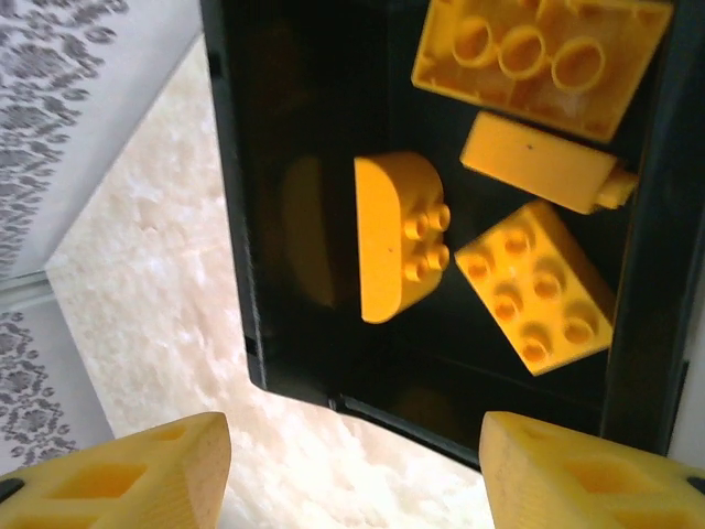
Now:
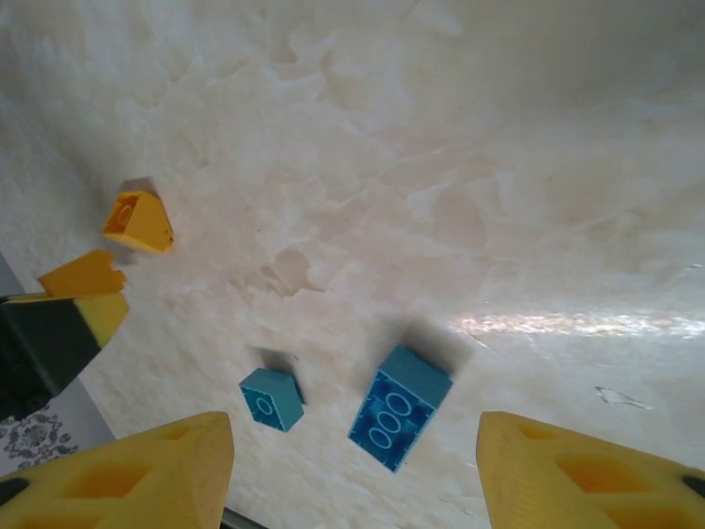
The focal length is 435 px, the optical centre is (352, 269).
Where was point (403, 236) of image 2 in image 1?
out of view
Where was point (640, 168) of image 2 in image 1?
out of view
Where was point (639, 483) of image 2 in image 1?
on the gripper
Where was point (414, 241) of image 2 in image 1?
out of view
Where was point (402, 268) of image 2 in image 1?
out of view
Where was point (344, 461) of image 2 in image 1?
out of view
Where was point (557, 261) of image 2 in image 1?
out of view
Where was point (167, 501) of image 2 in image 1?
on the gripper
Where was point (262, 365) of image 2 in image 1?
out of view
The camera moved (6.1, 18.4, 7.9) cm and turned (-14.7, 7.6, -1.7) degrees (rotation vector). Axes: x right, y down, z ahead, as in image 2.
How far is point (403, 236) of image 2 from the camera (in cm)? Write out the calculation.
Match in image 1: out of view, so can't triangulate
Depth: about 18.5 cm
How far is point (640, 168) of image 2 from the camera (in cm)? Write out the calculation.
Match in image 1: out of view, so can't triangulate
Depth: about 12.6 cm
